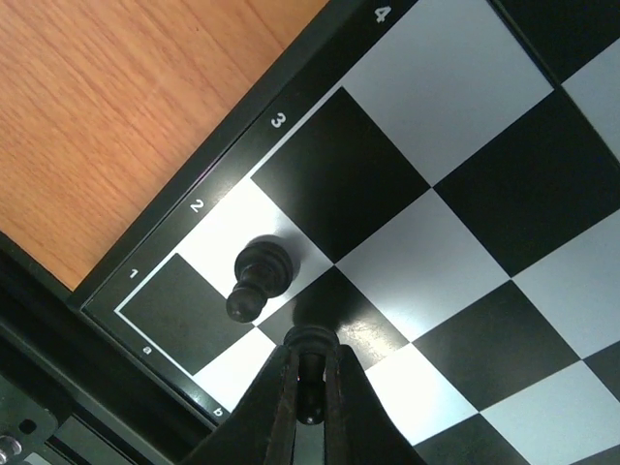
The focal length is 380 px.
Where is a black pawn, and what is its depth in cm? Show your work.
Position in the image: (263, 265)
Edges: (236, 278), (286, 288)
Apparent span = √((286 − 236)² + (288 − 278)²) = 51 px
Real span ≈ 1.4 cm
Depth = focal length × real span ÷ apparent span = 380 × 1.4 ÷ 51 = 10.4 cm
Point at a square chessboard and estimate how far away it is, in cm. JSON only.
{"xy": [440, 193], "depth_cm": 9.0}
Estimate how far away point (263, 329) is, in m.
0.11
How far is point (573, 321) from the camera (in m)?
0.10
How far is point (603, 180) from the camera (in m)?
0.08
